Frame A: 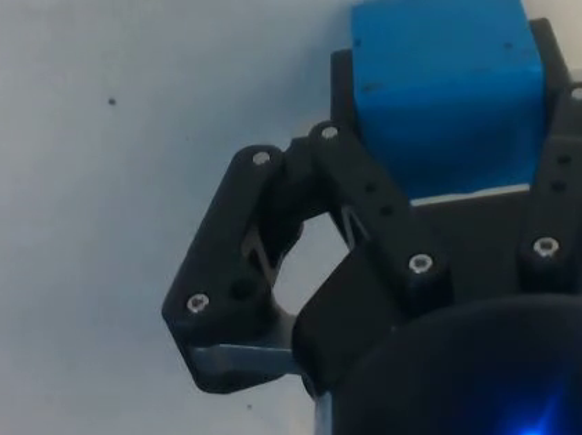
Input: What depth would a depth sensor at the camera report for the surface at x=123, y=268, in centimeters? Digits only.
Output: 35.4
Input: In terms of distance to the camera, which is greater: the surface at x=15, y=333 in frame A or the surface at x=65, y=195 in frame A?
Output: surface at x=15, y=333 in frame A
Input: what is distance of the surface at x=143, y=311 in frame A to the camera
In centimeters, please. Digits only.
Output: 37.2
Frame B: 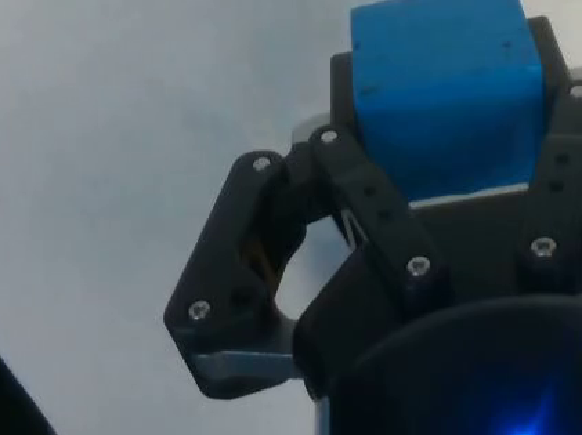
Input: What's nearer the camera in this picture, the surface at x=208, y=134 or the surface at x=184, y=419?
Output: surface at x=208, y=134
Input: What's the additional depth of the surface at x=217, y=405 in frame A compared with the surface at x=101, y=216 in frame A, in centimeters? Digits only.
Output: 8.3
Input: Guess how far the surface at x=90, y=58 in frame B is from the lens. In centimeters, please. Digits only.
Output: 40.9
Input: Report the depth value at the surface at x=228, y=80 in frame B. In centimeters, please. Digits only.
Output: 41.1
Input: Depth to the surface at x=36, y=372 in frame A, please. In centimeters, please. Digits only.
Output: 40.4
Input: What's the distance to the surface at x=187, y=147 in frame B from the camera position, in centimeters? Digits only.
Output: 44.2
